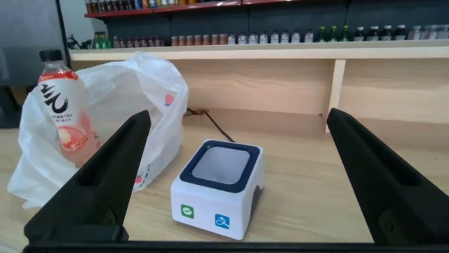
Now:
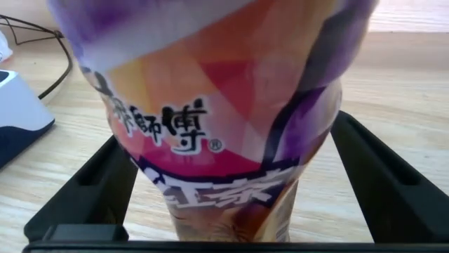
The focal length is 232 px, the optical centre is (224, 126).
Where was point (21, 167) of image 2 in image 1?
[265, 217]
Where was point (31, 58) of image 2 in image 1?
[193, 131]
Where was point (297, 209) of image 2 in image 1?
out of view
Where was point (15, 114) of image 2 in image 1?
[260, 177]
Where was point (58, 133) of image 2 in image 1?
[273, 194]
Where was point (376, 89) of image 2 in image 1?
out of view
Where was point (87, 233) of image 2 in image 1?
on the gripper
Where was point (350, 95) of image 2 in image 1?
out of view
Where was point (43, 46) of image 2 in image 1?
[193, 121]
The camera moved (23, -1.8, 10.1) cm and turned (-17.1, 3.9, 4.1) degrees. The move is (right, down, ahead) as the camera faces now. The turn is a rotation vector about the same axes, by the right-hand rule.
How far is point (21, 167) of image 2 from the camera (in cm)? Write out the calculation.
Match in image 1: (265, 217)
Lens distortion: small
Corrected for the turn = (265, 217) rotated by (17.1, -3.9, -4.1) degrees = (250, 141)
Shift in x = 250 − 21 = 229 px
Pixels from centre = 250 − 224 = 26 px
Depth = (focal length × move right − pixels from centre × move ahead) / shift = (232 × 23 − 26 × 10.1) / 229 = (5336 − 262.6) / 229 = 5073.4 / 229 = 22.2 cm
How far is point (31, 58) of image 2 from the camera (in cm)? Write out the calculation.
Match in image 1: (193, 131)
Lens distortion: small
Corrected for the turn = (193, 131) rotated by (17.1, -3.9, -4.1) degrees = (173, 63)
Shift in x = 173 − 31 = 142 px
Pixels from centre = 173 − 224 = -51 px
Depth = (focal length × move right − pixels from centre × move ahead) / shift = (232 × 23 − (-51) × 10.1) / 142 = (5336 − (-515.1)) / 142 = 5851.1 / 142 = 41.2 cm
